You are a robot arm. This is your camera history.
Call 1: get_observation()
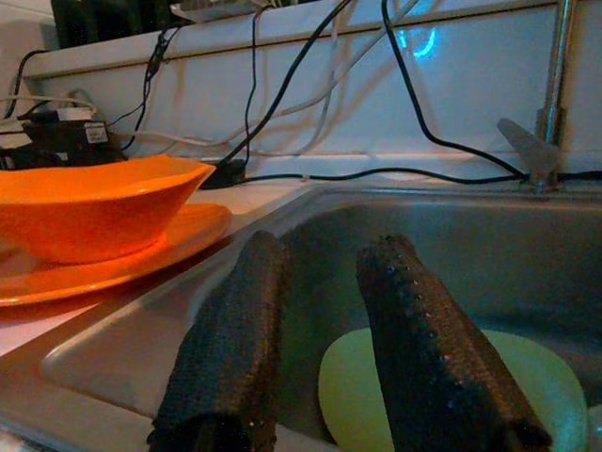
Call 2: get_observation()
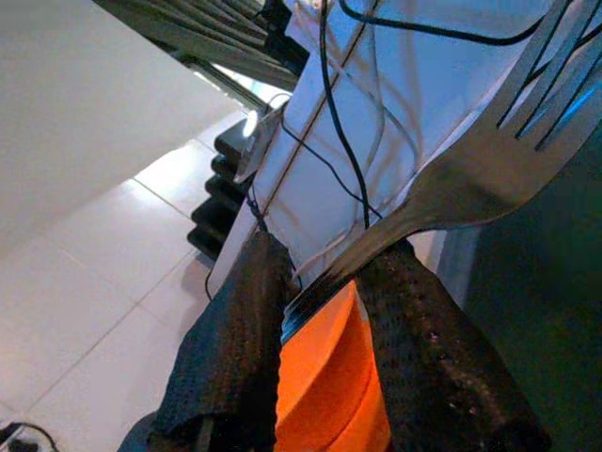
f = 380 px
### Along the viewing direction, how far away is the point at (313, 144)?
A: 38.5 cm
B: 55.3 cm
B

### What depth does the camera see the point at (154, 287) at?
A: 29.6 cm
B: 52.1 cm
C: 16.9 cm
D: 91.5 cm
D

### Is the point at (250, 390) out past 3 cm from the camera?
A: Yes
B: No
A

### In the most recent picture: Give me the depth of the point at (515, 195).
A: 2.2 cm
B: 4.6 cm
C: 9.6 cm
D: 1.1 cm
C

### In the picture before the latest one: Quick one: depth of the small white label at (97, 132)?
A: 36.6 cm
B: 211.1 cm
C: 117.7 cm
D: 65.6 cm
D

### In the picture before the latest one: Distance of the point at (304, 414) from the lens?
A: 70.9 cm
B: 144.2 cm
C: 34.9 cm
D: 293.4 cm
C

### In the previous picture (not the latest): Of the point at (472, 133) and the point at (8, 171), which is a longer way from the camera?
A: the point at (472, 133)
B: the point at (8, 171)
A

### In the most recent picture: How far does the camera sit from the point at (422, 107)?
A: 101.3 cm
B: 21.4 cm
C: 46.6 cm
C

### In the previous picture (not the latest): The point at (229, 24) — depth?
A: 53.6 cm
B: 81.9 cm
A

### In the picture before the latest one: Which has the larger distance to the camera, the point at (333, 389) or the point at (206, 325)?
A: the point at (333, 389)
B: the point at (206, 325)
A

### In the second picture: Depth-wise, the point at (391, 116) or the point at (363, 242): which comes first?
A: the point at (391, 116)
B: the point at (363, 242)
B

